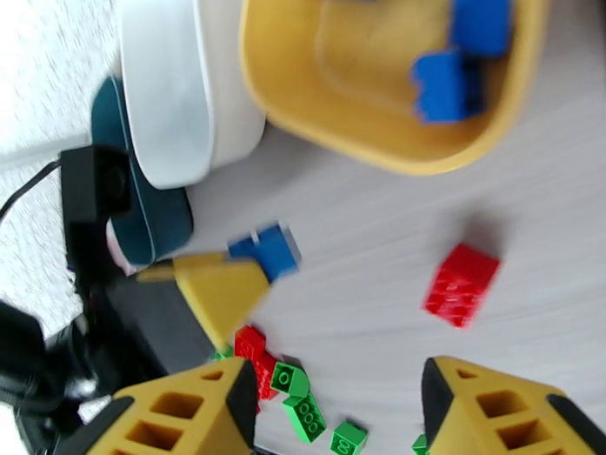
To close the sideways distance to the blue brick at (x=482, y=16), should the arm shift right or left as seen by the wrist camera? Right.
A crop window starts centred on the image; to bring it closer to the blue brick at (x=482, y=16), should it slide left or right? Right.
